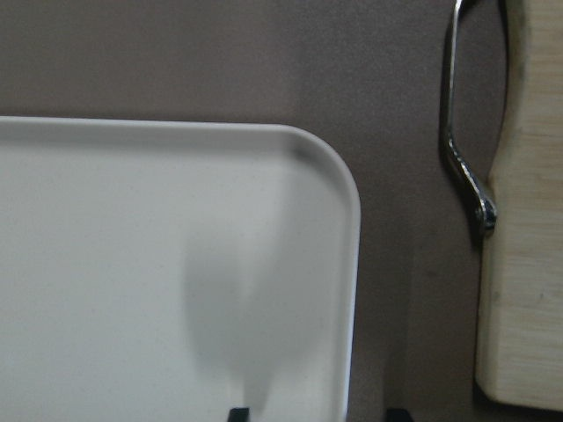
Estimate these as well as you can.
Input: How big is the depth gap between point (x=87, y=80) and point (x=365, y=328), in mm?
Output: It's 29 millimeters farther away.
Input: Guess how far point (x=171, y=90) is from the lens. Use mm.
Output: 178 millimeters, roughly.
Input: Does point (x=369, y=215) or point (x=58, y=69) sit farther from the camera?
Output: Point (x=58, y=69) is farther.
Input: What distance is point (x=173, y=168) from the camera at, in mm?
Output: It's roughly 176 millimeters from the lens.
Input: What's the distance from my viewpoint to point (x=71, y=313), in mm?
Output: It's 181 millimeters away.
